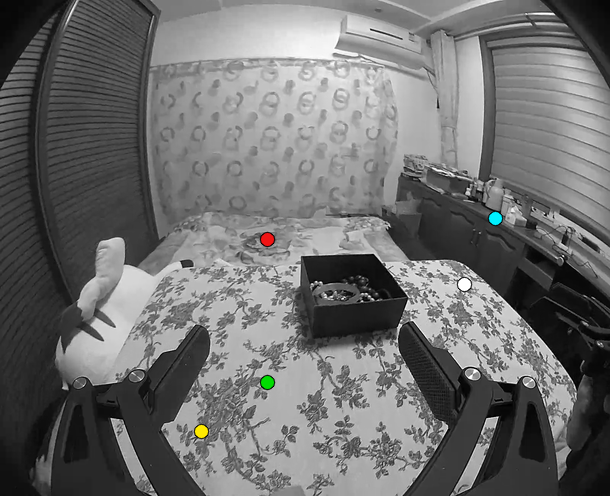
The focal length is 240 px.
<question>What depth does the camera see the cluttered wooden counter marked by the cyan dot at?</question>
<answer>Around 1143 millimetres</answer>
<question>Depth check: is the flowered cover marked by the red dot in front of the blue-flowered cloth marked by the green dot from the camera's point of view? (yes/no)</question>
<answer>No</answer>
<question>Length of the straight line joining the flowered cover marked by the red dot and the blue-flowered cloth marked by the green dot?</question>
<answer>Around 1058 millimetres</answer>
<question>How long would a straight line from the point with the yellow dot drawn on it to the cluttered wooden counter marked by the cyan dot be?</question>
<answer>Around 1731 millimetres</answer>
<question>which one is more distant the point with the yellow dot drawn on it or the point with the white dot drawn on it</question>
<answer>The point with the white dot drawn on it</answer>
